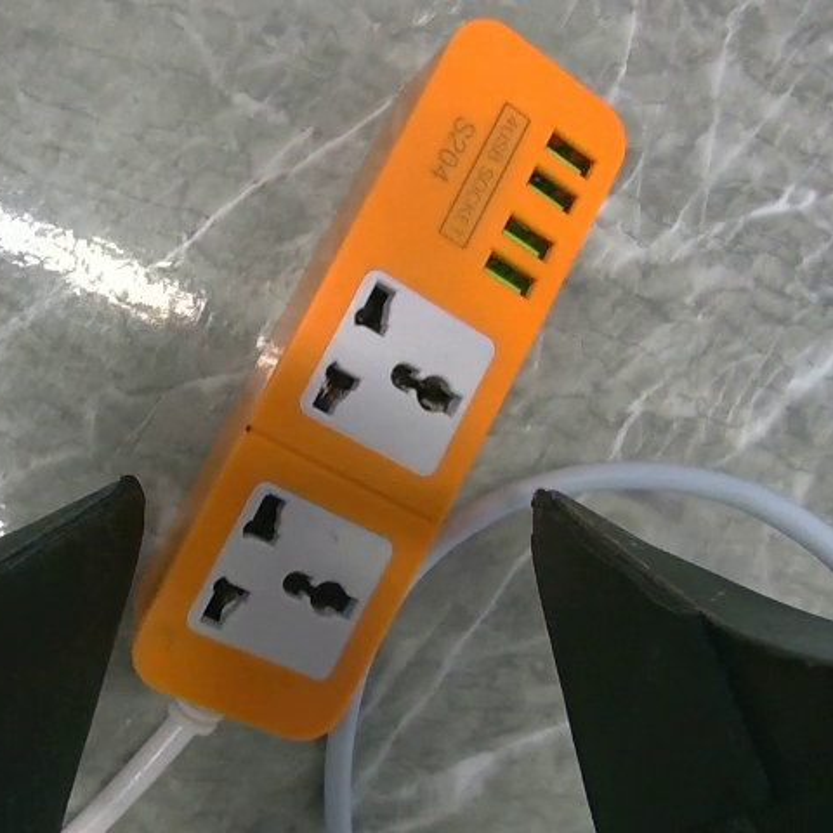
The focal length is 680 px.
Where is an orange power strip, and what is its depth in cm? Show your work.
Location: (273, 589)
Opposite edges: (211, 709), (547, 60)
Apparent span = sqrt((547 - 211)^2 + (709 - 60)^2) = 731 px
Actual span: about 15.7 cm
Depth = focal length * actual span / apparent span = 680 * 15.7 / 731 = 14.6 cm
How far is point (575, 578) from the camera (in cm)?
12.0
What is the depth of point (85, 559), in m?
0.12
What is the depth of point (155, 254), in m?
0.16
